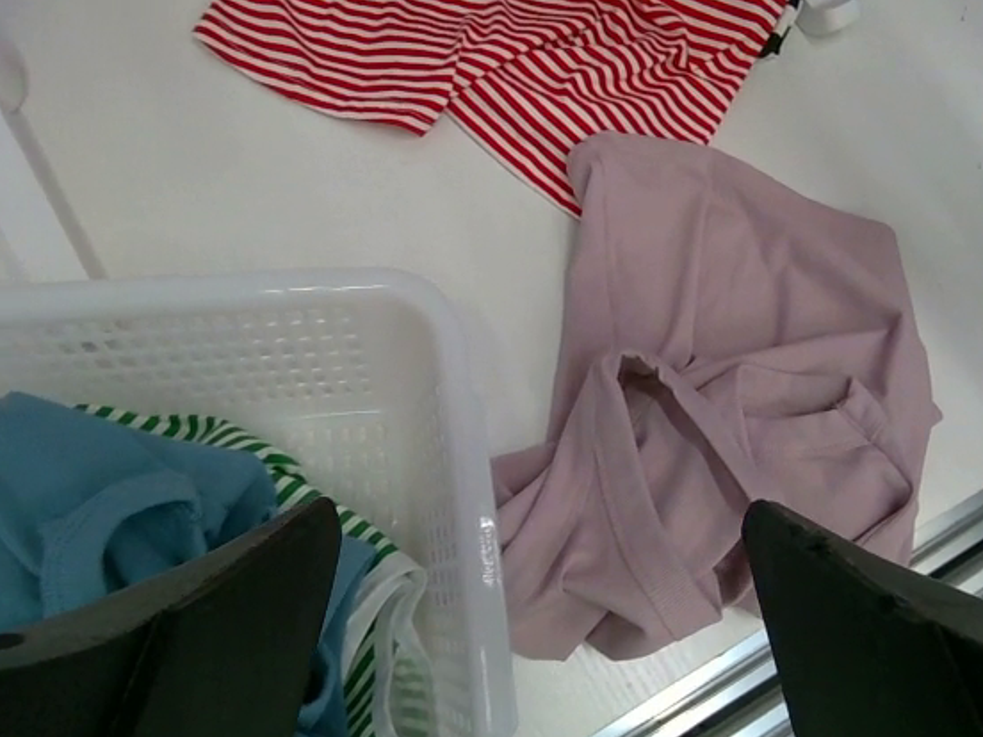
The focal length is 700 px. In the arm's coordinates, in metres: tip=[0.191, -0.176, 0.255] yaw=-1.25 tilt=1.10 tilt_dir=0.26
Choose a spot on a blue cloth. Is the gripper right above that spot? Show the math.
Blue cloth: at (97, 504)
Going straight down, the gripper lands at: (506, 557)
Error right in the image ≈ -0.155 m
Error up in the image ≈ 0.015 m
Image right, in the arm's axes = (cos(yaw), sin(yaw)) = (cos(-1.25), sin(-1.25)) = (0.315, -0.949)
Image up, in the arm's axes = (-sin(yaw), cos(yaw)) = (0.949, 0.315)
Move = error right * image right + error up * image up = -0.155 * (0.315, -0.949) + 0.015 * (0.949, 0.315) = (-0.035, 0.152) m
New position = tip + move = (0.191, -0.176) + (-0.035, 0.152) = (0.156, -0.024) m
Length of the move = sqrt((-0.035)^2 + 0.152^2) = 0.156 m
Lined up (within 0.02 m)? 0.156 >= 0.02, so no
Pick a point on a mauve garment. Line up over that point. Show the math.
Mauve garment: at (741, 364)
Going straight down, the gripper lands at: (506, 557)
Error right in the image ≈ 0.134 m
Error up in the image ≈ 0.115 m
Image right, in the arm's axes = (cos(yaw), sin(yaw)) = (cos(-1.25), sin(-1.25)) = (0.315, -0.949)
Image up, in the arm's axes = (-sin(yaw), cos(yaw)) = (0.949, 0.315)
Move = error right * image right + error up * image up = 0.134 * (0.315, -0.949) + 0.115 * (0.949, 0.315) = (0.151, -0.091) m
New position = tip + move = (0.191, -0.176) + (0.151, -0.091) = (0.342, -0.267) m
Length of the move = sqrt(0.151^2 + (-0.091)^2) = 0.176 m
Already lined up (within 0.02 m)? 0.176 >= 0.02, so no
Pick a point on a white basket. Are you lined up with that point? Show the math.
White basket: at (337, 364)
Going straight down, the gripper lands at: (506, 557)
Error right in the image ≈ -0.086 m
Error up in the image ≈ 0.099 m
Image right, in the arm's axes = (cos(yaw), sin(yaw)) = (cos(-1.25), sin(-1.25)) = (0.315, -0.949)
Image up, in the arm's axes = (-sin(yaw), cos(yaw)) = (0.949, 0.315)
Move = error right * image right + error up * image up = -0.086 * (0.315, -0.949) + 0.099 * (0.949, 0.315) = (0.067, 0.113) m
New position = tip + move = (0.191, -0.176) + (0.067, 0.113) = (0.258, -0.063) m
Length of the move = sqrt(0.067^2 + 0.113^2) = 0.131 m
Lined up (within 0.02 m)? 0.131 >= 0.02, so no
